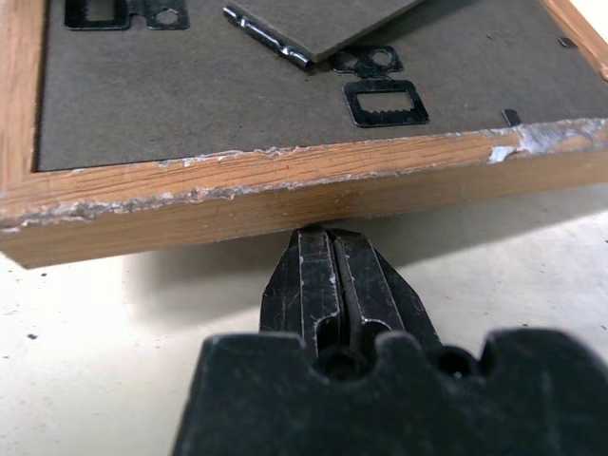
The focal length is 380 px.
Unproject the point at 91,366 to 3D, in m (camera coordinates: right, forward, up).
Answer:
(-0.056, 0.101, -0.038)

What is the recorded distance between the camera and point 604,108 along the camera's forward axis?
0.130 meters

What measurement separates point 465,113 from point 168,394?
0.117 m

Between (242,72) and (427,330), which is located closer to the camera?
(427,330)

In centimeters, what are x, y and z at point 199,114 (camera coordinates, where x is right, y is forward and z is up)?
(-2.5, 9.2, 2.8)

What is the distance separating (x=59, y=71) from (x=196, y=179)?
0.048m

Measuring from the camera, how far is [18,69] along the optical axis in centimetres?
8.5

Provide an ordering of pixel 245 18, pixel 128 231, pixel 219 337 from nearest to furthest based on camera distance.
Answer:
1. pixel 219 337
2. pixel 128 231
3. pixel 245 18

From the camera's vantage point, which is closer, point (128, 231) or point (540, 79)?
point (128, 231)

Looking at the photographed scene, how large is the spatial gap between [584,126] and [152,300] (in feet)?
0.465

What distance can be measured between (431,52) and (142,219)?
0.352 ft

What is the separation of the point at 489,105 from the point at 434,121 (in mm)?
24

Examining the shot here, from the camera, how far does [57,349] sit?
0.102 m

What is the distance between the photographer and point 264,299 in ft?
0.284

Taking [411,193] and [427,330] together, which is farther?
[411,193]

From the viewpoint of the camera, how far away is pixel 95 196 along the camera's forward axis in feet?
0.243

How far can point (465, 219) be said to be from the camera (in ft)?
0.440

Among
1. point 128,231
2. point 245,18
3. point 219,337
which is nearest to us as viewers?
point 219,337

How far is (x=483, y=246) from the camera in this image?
0.132 metres

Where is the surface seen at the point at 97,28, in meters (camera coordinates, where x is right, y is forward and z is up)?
(-0.056, 0.102, 0.055)

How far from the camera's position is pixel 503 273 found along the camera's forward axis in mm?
129

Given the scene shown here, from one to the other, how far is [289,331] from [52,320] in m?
0.079

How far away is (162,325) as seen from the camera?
0.106m
